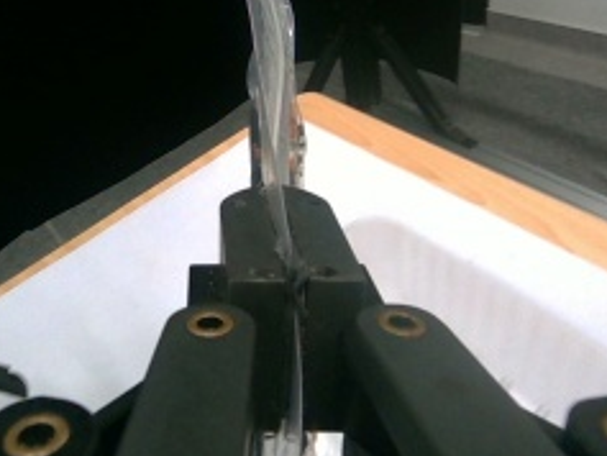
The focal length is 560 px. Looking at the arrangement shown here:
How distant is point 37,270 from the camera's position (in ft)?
1.786

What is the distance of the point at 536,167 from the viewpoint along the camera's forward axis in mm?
1467

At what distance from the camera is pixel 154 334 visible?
46.1 centimetres

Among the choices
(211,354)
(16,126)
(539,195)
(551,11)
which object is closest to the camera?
(211,354)

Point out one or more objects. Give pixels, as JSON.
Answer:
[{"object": "bag", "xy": [267, 60]}]

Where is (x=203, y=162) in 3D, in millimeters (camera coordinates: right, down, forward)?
(-114, -74, 622)

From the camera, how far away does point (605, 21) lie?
164.5 cm

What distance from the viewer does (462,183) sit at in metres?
0.551

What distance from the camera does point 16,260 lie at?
1.341m

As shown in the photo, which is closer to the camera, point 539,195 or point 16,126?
point 539,195

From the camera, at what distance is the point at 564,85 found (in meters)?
1.665

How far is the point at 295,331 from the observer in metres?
0.081

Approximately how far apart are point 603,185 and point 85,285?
126.8 cm

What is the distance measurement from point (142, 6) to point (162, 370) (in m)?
1.287

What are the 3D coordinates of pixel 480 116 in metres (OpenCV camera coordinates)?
(0.490, -0.315, 1.637)

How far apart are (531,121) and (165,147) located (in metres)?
0.989

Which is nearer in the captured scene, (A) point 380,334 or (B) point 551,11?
(A) point 380,334

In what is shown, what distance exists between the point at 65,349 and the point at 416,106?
144.4 centimetres
